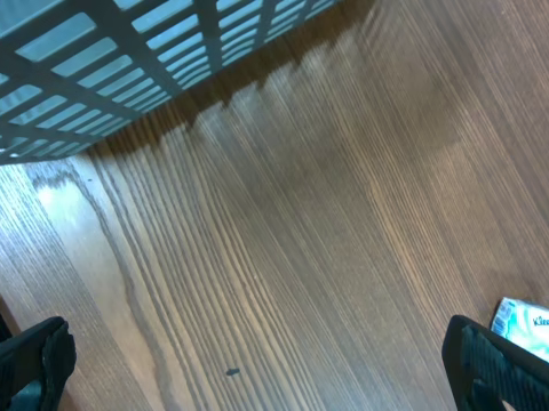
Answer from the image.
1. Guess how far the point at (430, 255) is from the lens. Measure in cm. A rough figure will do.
approx. 35 centimetres
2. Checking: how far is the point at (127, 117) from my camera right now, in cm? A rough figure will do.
approx. 28 centimetres
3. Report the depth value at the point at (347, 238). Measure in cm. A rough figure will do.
approx. 35 centimetres
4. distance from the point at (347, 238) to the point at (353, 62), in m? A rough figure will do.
approx. 0.16 metres
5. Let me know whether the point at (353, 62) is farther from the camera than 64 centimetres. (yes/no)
no
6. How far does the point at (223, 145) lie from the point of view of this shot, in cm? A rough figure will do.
approx. 34 centimetres
